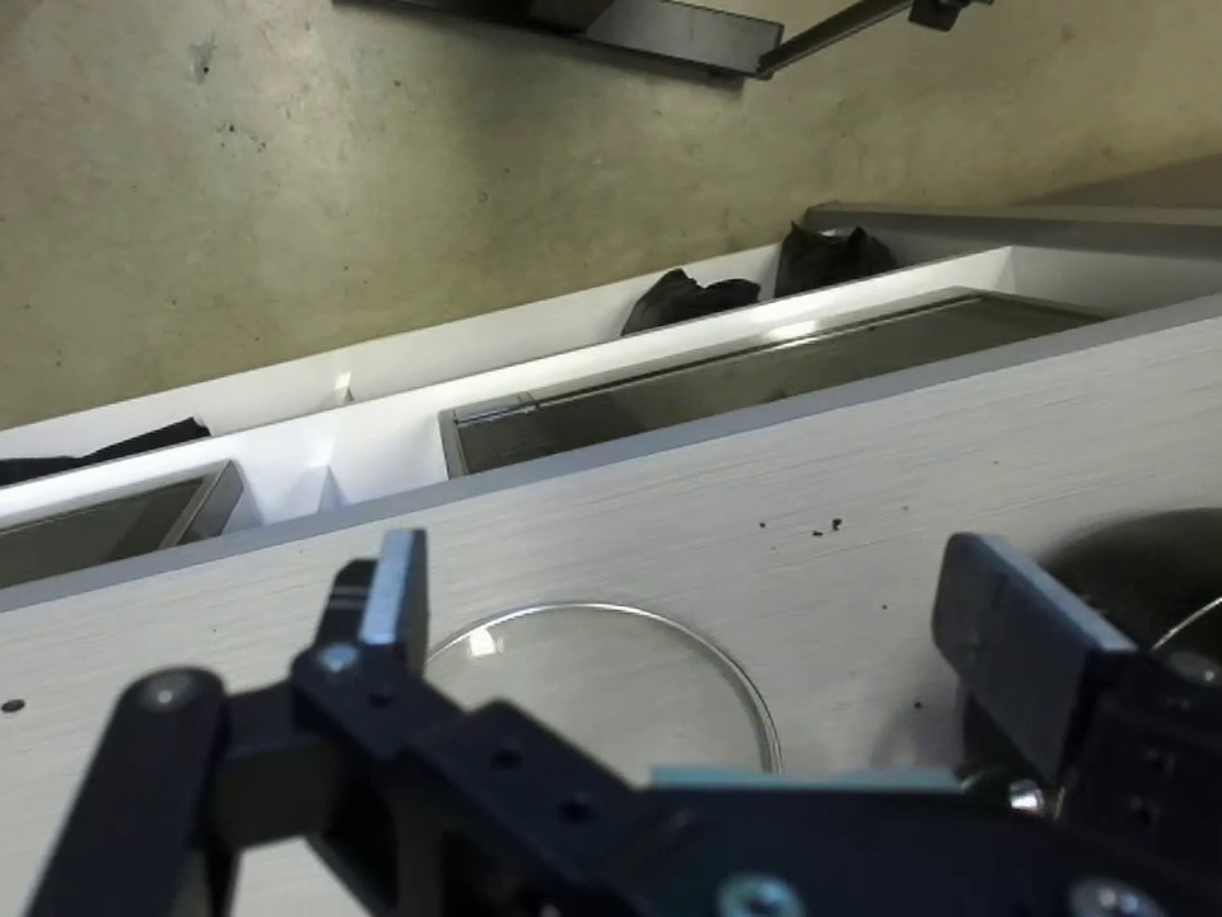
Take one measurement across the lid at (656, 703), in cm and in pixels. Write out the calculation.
Real size ~ 19.5 cm
Edge pixels: (480, 624), (780, 758)
Apparent size = sqrt((780 - 480)**2 + (758 - 624)**2) = 329 px
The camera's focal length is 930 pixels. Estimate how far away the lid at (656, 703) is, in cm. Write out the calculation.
Distance = focal length * real size / apparent size = 930 * 19.5 / 329 = 55.1 cm
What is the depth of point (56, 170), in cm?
133.6
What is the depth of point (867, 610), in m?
0.53
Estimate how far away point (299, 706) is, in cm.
11.0
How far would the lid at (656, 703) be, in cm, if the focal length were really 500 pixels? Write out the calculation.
Distance = focal length * real size / apparent size = 500 * 19.5 / 329 = 29.6 cm
